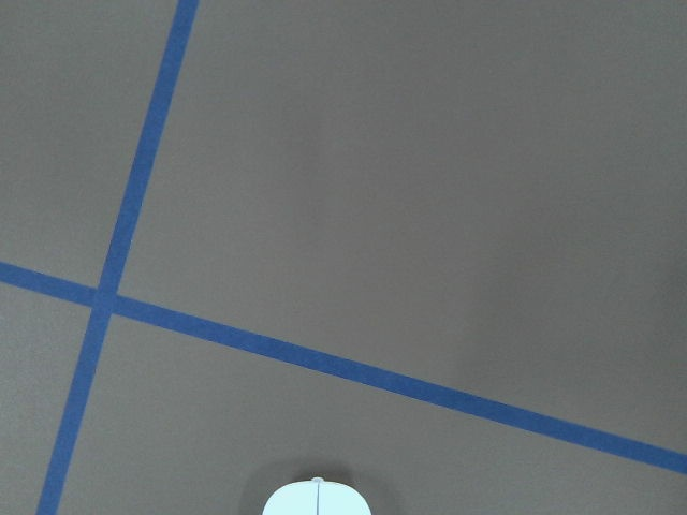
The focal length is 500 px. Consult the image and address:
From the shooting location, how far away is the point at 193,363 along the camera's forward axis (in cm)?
26.6

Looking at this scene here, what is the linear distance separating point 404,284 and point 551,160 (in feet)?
0.337

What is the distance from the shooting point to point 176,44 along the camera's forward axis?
26.3cm

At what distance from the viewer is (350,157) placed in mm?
264

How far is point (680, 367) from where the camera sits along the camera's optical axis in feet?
0.878

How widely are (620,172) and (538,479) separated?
0.171m

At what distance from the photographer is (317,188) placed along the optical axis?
0.265 meters

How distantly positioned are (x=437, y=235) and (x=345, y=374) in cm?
9.0

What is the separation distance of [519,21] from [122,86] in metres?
0.213

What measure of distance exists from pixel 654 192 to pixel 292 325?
0.207 metres

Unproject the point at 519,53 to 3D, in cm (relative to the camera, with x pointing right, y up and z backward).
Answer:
(9.3, 11.0, -26.4)

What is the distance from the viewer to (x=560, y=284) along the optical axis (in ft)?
0.876

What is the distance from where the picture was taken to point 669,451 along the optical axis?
268mm

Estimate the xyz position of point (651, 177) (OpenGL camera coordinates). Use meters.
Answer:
(0.165, 0.044, -0.266)

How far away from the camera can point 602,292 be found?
26.7cm

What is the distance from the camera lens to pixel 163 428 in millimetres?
267

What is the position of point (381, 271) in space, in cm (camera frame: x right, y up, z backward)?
(2.0, -0.7, -26.6)

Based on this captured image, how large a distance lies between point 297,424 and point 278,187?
5.01 inches
